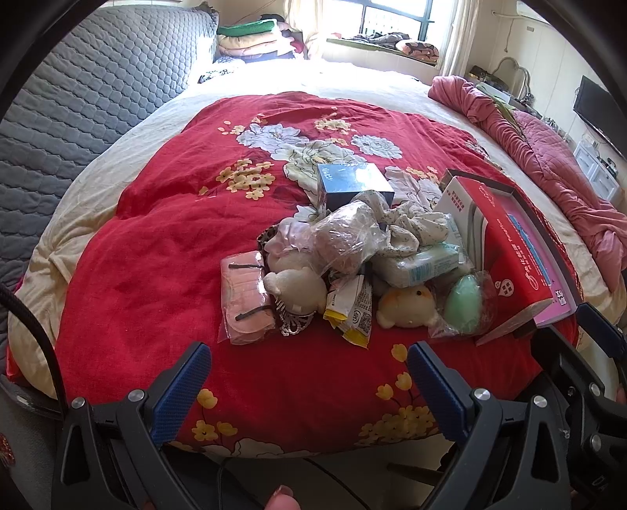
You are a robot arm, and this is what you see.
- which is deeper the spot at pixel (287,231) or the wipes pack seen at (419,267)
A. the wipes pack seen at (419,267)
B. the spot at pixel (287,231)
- B. the spot at pixel (287,231)
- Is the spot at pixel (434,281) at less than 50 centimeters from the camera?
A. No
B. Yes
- B. Yes
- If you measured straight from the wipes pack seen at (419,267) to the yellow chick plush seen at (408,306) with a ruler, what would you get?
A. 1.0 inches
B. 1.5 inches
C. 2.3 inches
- B. 1.5 inches
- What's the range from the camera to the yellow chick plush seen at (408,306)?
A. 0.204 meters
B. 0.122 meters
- A. 0.204 meters
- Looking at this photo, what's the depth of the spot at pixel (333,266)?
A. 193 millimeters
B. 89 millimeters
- A. 193 millimeters
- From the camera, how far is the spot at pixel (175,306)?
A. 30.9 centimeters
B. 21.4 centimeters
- B. 21.4 centimeters
